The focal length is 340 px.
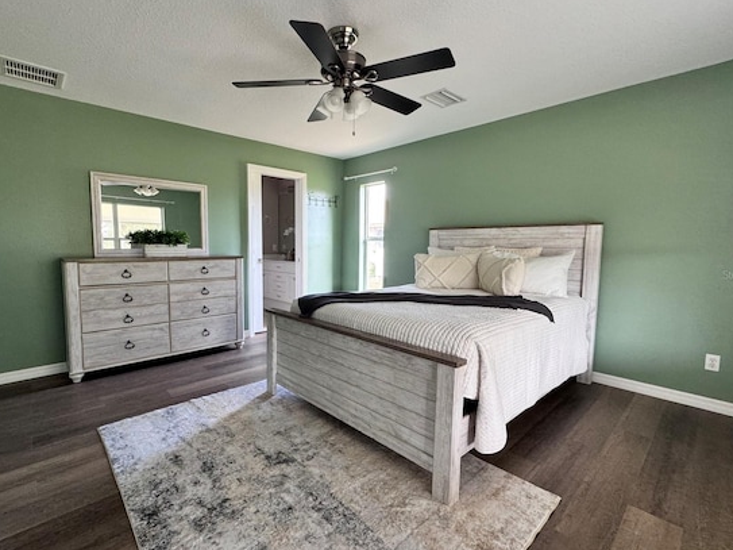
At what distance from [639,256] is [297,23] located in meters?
2.93

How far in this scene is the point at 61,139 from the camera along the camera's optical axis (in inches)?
109

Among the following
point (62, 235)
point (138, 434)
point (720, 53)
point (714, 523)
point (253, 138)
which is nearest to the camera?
point (714, 523)

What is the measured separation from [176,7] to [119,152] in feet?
6.34

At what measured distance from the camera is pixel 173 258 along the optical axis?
125 inches

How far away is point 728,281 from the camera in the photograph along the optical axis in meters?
2.54

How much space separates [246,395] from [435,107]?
9.66 ft

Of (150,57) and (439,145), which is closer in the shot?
(150,57)

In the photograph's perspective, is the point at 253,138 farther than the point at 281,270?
No

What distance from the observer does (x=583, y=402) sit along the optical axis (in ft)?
8.81

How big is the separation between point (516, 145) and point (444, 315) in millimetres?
2293

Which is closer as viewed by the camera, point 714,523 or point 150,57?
point 714,523

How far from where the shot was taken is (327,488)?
1612mm

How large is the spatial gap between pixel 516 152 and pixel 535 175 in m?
0.30

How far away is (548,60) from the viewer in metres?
2.41

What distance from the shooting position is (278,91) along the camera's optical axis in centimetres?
274

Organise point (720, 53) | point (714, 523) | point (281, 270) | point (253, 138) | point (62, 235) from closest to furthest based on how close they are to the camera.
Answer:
1. point (714, 523)
2. point (720, 53)
3. point (62, 235)
4. point (253, 138)
5. point (281, 270)

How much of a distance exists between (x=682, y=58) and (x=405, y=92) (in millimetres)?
1808

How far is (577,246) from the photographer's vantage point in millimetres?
3057

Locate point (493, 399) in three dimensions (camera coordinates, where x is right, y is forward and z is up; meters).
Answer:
(0.57, 1.62, -0.57)

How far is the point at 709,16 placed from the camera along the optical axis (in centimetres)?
201

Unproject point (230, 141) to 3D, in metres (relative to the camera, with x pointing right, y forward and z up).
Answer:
(-1.60, 3.86, 1.55)

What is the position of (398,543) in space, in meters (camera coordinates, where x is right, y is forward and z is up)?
(0.12, 1.34, -1.03)
